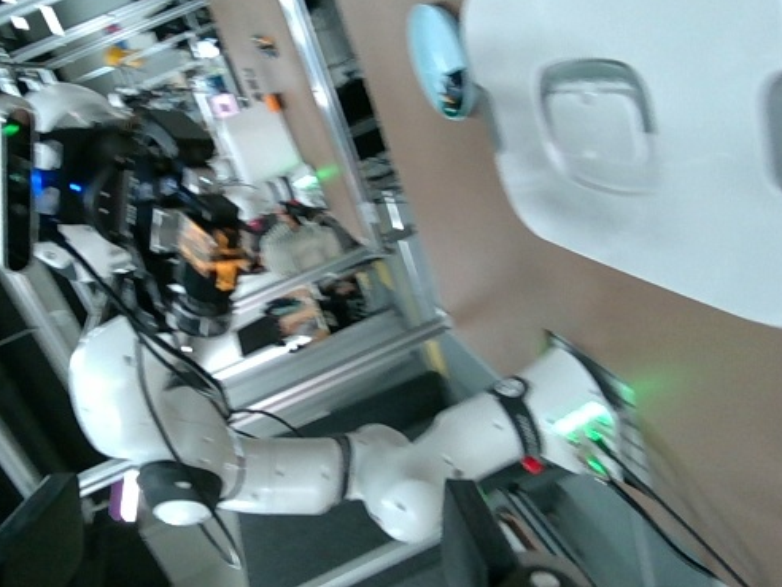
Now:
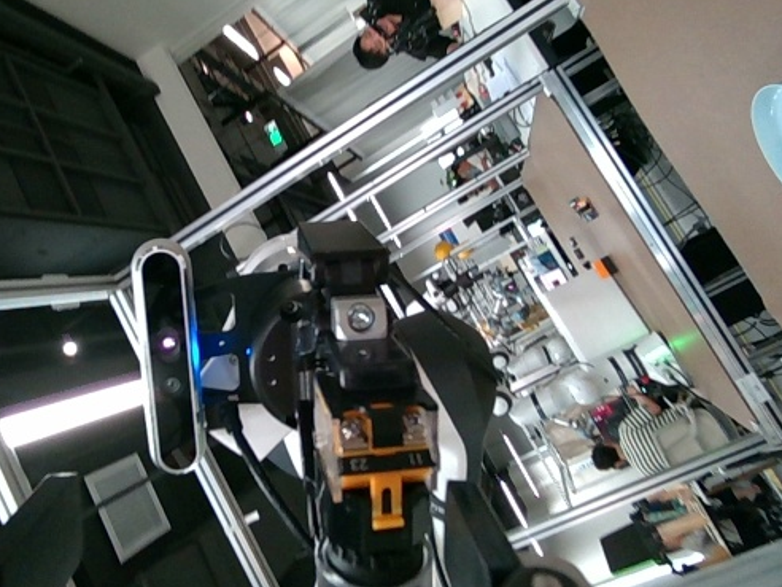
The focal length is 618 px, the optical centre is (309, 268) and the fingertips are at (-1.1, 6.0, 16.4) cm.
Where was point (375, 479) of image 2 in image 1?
[222, 266]
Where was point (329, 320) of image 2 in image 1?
[181, 180]
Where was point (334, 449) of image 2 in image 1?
[206, 250]
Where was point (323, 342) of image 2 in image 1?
[180, 193]
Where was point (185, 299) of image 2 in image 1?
[32, 145]
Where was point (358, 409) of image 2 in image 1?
[217, 231]
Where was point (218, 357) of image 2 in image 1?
[45, 188]
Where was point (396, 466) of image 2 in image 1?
[233, 260]
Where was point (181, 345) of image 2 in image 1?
[26, 180]
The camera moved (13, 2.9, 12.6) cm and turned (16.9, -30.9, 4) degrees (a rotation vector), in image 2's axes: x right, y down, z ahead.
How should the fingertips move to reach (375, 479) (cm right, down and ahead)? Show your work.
Match in image 1: (222, 266)
Lens distortion: small
With the camera's turn undone = (222, 266) rotated by (-16.9, 30.9, -4) degrees = (584, 460)
Disparity in x = 584 - 375 = 209 px
Pixels from centre = 584 - 309 = 275 px
Depth = (focal length * move right - pixels from centre * move ahead) / disparity = (618 * 13 - 275 * 12.6) / 209 = (8034 - 3465) / 209 = 4569 / 209 = 21.9 cm
Right of the camera = (x - centre x) * depth / focal length = (375 - 309) * 21.9 / 618 = 2.3 cm
Down from the camera = (y - centre y) * depth / focal length = (479 - 268) * 21.9 / 618 = 7.5 cm
From the fingertips = (right, down, depth) - fingertips = (2.3, 7.5, 21.9) - (-1.1, 6.0, 16.4) = (3.4, 1.5, 5.5) cm
Is that point where the fingertips would close? no
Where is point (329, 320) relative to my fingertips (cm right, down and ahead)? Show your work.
Match in image 1: (181, 180)
Lens distortion: small
With the camera's turn undone = (181, 180) rotated by (-16.9, 30.9, -4) degrees = (527, 366)
Disparity in x = 527 - 329 = 198 px
Pixels from centre = 527 - 309 = 218 px
Depth = (focal length * move right - pixels from centre * move ahead) / disparity = (618 * 13 - 218 * 12.6) / 198 = (8034 - 2746.8) / 198 = 5287.2 / 198 = 26.7 cm
Right of the camera = (x - centre x) * depth / focal length = (329 - 309) * 26.7 / 618 = 0.9 cm
Down from the camera = (y - centre y) * depth / focal length = (320 - 268) * 26.7 / 618 = 2.2 cm
From the fingertips = (right, down, depth) - fingertips = (0.9, 2.2, 26.7) - (-1.1, 6.0, 16.4) = (2.0, -3.8, 10.3) cm
Is that point where the fingertips would close? no
